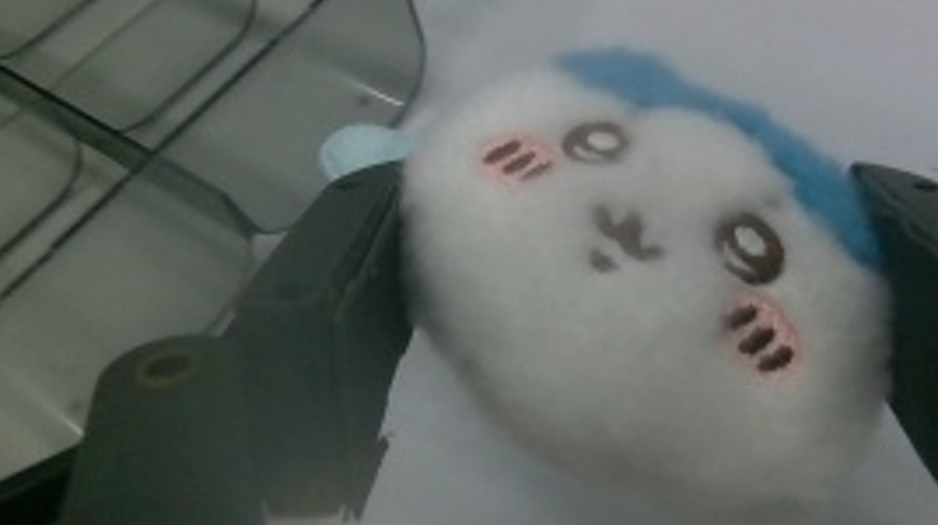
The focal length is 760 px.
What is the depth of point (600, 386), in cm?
7.3
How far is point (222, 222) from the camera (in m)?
0.148
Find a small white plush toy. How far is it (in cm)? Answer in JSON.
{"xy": [642, 274], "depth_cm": 7.6}
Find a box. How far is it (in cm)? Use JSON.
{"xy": [82, 82], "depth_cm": 20.4}
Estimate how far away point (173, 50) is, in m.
0.207
